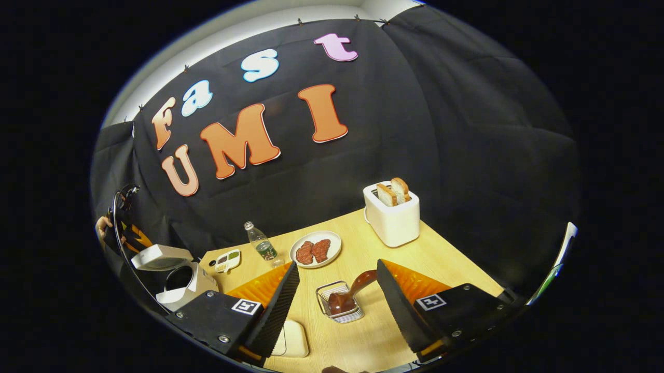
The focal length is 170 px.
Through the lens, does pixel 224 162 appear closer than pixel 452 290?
No

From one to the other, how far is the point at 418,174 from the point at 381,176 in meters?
0.235

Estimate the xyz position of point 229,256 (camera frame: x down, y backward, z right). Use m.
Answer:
(0.380, -0.667, -0.525)

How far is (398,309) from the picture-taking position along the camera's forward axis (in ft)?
0.247

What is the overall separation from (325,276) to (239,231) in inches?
26.64

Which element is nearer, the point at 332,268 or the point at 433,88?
the point at 332,268

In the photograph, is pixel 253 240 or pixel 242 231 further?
pixel 242 231

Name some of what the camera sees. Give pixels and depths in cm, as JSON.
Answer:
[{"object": "pale wooden table", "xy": [446, 264], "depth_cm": 33.0}, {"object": "white two-slot toaster", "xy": [391, 217], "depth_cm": 42.9}]

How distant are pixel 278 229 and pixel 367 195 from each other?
572 millimetres

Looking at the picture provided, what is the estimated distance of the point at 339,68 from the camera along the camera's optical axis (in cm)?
63.2

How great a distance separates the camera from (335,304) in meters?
0.253

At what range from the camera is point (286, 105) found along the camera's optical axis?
2.166 ft

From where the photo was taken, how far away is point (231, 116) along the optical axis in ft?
2.023

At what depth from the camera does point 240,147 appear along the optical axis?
68.0 centimetres

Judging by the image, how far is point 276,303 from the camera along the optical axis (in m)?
0.075

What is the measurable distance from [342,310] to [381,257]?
258 millimetres

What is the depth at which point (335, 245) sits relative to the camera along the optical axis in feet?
1.876

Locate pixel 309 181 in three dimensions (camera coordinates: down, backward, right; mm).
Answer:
(-50, -812, -114)
